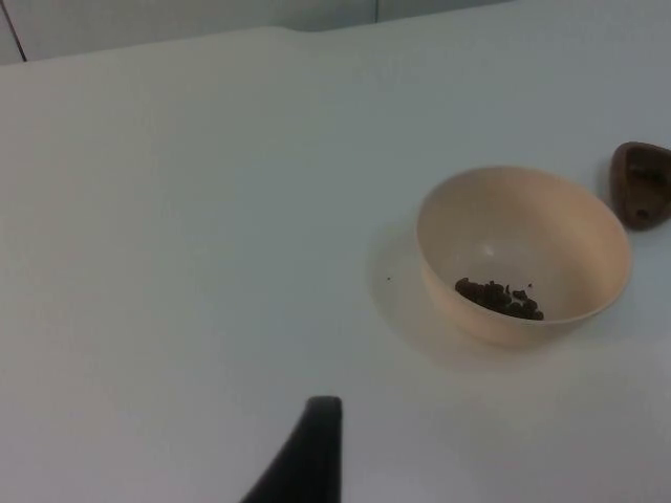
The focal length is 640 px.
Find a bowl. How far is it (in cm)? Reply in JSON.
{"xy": [520, 227], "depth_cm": 51.2}
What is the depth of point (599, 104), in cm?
66.4
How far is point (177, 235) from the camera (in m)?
0.53
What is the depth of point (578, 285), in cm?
48.5
